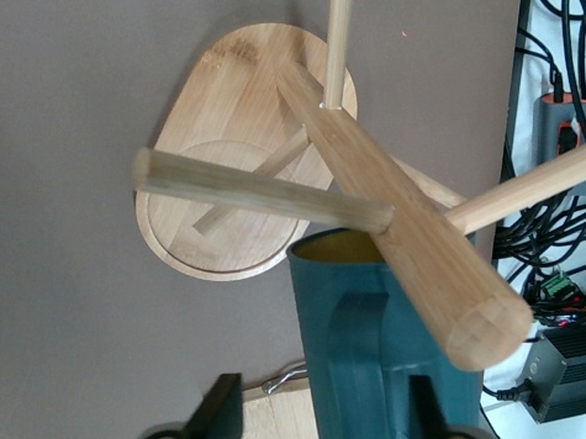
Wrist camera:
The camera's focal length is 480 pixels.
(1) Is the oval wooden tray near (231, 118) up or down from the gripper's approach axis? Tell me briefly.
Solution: Shift up.
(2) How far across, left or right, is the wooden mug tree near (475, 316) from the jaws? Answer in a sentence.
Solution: Relative to the jaws, the side-to-side position of the wooden mug tree near (475, 316) is 4.0 centimeters right.
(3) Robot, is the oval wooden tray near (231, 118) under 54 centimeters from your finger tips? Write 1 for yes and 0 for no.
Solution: 1
